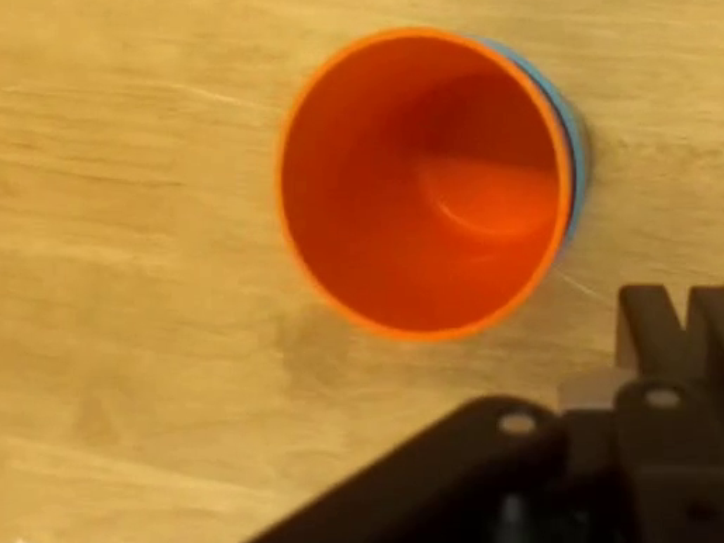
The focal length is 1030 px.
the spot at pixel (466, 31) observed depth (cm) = 34.7
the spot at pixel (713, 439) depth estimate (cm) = 11.4
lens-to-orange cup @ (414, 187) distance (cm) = 33.7
